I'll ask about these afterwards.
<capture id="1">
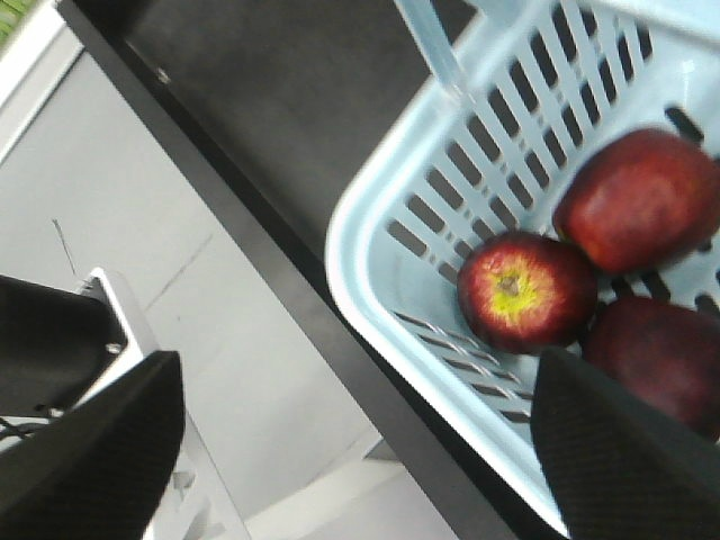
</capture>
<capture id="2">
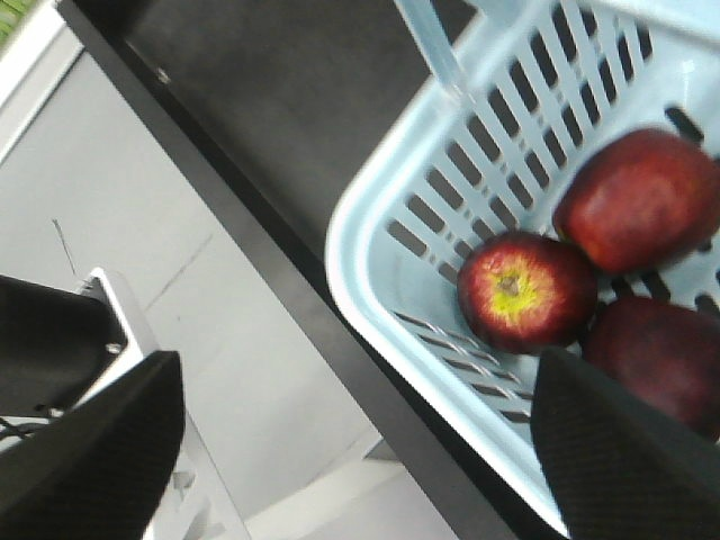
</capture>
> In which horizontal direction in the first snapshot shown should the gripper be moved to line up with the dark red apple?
right
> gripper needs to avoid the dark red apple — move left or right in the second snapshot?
left
